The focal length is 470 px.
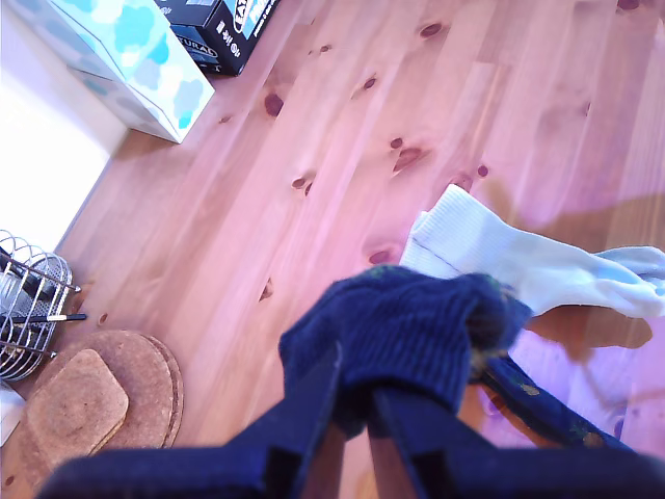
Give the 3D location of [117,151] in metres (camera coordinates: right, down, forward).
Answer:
(-0.327, -0.153, 0.698)

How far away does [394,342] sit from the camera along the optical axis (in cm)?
10.4

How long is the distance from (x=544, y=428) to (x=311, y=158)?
0.394 meters

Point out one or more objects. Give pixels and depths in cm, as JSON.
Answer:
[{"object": "pale sock", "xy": [520, 265], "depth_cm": 42.9}]

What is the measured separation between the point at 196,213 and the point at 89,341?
19.6 cm

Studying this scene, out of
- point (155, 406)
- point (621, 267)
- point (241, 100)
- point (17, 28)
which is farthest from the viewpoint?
point (241, 100)

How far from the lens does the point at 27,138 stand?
1.906 feet

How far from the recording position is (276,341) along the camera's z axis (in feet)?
1.671

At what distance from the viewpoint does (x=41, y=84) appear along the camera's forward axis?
1.906 feet

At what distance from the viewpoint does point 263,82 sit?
67.1 centimetres

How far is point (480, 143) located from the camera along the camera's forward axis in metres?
0.537

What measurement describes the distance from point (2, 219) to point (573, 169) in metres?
0.662

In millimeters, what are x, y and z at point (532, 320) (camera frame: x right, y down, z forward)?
(183, 62, 448)

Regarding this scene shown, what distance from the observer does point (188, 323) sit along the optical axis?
0.549 metres

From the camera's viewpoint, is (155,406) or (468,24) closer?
(155,406)

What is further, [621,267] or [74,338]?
[74,338]

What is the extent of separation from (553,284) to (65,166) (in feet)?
2.023

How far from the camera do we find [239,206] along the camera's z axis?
59.6 cm
